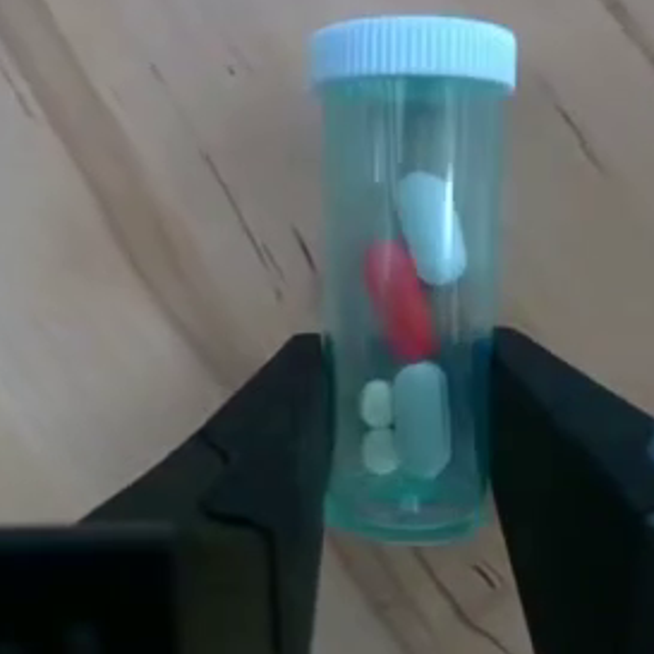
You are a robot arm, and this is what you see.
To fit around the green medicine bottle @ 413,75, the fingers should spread 2 centimeters.
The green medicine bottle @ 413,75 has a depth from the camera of 9 centimeters.
